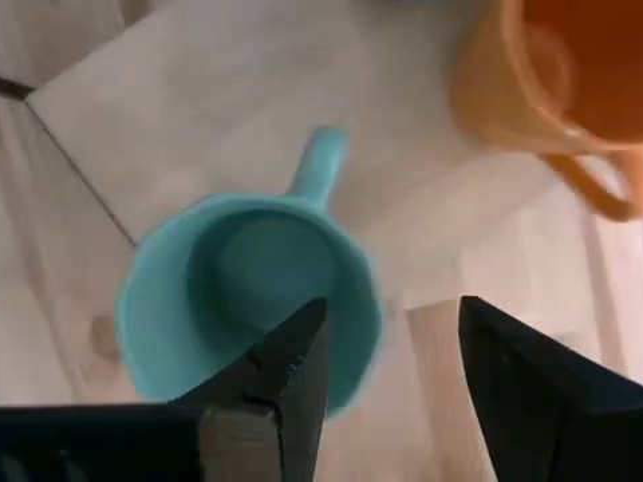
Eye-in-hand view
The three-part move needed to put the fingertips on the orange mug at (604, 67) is 113 mm right, 62 mm up and 138 mm forward.
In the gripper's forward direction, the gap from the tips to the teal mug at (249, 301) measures 75 mm.
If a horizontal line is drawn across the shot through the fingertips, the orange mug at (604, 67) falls above it.
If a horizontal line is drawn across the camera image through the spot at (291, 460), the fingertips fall above it.
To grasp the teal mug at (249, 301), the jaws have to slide left.
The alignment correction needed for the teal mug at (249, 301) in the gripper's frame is 59 mm left and 37 mm down.
